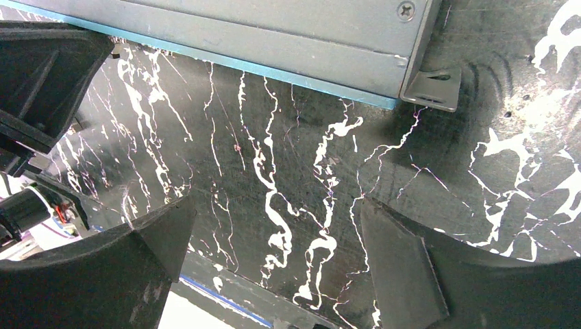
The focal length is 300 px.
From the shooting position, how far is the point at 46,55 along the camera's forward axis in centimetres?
17.0

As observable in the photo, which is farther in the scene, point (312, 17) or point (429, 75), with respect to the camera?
point (429, 75)

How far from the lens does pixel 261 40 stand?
12.9 cm

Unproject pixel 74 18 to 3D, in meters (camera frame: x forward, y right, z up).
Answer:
(0.184, -0.136, 0.093)

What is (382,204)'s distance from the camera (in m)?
0.129

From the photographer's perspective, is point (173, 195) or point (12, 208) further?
point (12, 208)

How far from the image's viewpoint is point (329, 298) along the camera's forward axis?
0.877 ft

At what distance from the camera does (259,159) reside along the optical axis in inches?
8.92

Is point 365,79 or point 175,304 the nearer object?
point 365,79

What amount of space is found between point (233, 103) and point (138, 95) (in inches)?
4.21

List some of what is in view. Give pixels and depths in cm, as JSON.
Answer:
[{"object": "metal mounting ear", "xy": [432, 88], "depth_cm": 12.4}]

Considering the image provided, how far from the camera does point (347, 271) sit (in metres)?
0.238

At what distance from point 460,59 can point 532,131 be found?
0.151ft

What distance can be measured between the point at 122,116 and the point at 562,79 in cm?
32.3

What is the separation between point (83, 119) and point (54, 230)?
1.353 feet

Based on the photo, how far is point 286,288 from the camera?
11.58 inches

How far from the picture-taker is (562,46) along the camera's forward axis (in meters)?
0.116

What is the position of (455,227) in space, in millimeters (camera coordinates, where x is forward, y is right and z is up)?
(175, 97, -36)
